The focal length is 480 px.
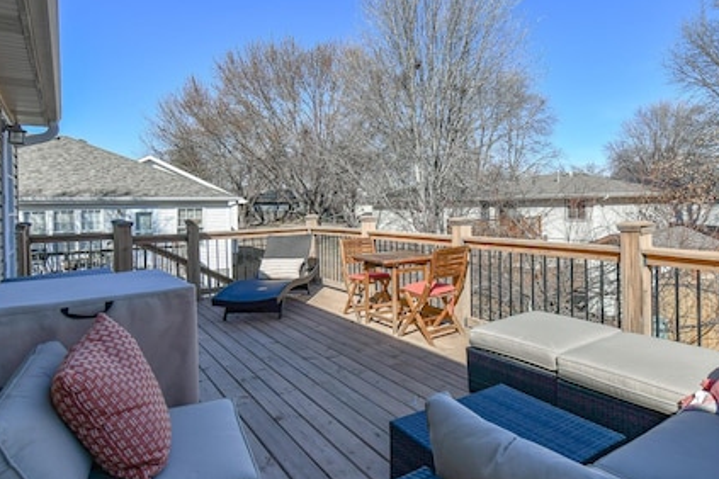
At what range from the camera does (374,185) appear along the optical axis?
12455mm

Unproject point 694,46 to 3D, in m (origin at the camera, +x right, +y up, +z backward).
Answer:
(7.69, 4.43, -9.90)

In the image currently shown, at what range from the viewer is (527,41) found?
388 inches

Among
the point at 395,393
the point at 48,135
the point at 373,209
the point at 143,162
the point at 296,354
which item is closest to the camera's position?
the point at 395,393

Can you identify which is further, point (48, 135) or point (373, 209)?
point (373, 209)

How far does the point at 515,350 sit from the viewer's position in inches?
108

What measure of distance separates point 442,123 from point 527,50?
245cm

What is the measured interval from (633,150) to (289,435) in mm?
21119

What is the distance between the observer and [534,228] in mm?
11607

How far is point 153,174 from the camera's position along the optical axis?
17758mm

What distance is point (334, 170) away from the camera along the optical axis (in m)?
17.6

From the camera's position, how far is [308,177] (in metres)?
19.1

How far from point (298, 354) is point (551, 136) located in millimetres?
9847

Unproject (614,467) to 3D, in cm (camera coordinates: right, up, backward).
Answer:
(86, -76, -157)

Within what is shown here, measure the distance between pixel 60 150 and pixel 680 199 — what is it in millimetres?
18835

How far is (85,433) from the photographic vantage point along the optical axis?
157cm

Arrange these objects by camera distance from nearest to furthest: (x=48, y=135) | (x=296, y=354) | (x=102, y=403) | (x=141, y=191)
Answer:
(x=102, y=403) < (x=296, y=354) < (x=48, y=135) < (x=141, y=191)

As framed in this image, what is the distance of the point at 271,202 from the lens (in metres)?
21.8

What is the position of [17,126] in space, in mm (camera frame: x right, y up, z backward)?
(-4392, 1507, -6752)

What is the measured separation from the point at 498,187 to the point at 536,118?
1990 mm

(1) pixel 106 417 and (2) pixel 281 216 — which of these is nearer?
(1) pixel 106 417

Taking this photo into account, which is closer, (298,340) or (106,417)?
(106,417)

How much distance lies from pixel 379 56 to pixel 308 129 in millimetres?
8361
